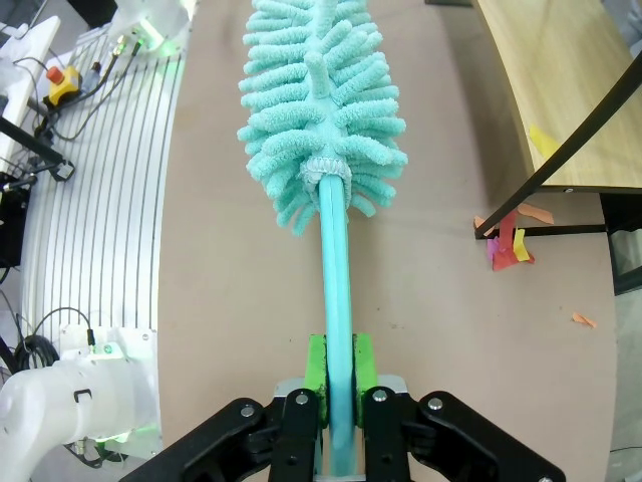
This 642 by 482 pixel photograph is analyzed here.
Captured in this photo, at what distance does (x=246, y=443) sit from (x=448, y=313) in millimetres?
336

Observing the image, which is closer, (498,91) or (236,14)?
(498,91)

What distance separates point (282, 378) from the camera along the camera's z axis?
39.5 centimetres

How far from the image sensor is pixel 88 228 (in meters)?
0.625

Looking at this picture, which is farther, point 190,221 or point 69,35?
point 69,35

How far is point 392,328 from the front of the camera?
39.1 cm

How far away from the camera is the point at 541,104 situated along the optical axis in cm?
25.6

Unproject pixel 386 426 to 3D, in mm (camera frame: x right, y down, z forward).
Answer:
(19, 50, 93)

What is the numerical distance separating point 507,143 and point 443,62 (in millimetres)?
149

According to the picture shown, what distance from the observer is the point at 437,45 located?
1.501ft

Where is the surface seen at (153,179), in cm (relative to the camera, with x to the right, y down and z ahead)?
(-31.3, -13.2, 62.6)

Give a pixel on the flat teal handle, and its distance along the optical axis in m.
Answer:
(337,280), 0.130 m

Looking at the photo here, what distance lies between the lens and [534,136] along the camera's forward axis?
250mm

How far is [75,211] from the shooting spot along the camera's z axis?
63.9 centimetres

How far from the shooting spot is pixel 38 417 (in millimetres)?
303

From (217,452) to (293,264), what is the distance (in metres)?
0.335

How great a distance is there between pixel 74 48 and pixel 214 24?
62.0 centimetres
